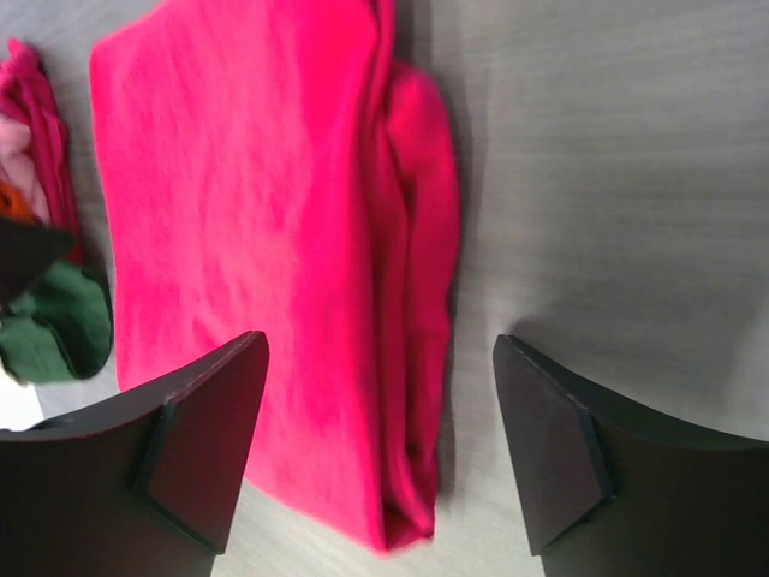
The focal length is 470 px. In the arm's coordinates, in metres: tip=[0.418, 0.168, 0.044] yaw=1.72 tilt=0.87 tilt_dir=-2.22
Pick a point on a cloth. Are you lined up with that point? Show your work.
Cloth: at (276, 159)
Spot straight below the gripper: (377, 344)
Gap right in the picture ≈ -0.048 m
Gap up in the picture ≈ 0.056 m
Picture right, in the arm's axes = (cos(yaw), sin(yaw)) = (cos(1.72), sin(1.72)) = (-0.149, 0.989)
Picture up, in the arm's axes = (-sin(yaw), cos(yaw)) = (-0.989, -0.149)
Move = gap right × picture right + gap up × picture up = -0.048 × (-0.149, 0.989) + 0.056 × (-0.989, -0.149) = (-0.048, -0.056) m
Goal = tip + move = (0.418, 0.168) + (-0.048, -0.056) = (0.370, 0.112) m
Length of the move = √((-0.048)² + (-0.056)²) = 0.074 m
Lined up (within 0.02 m)? 0.074 ≥ 0.02, so no
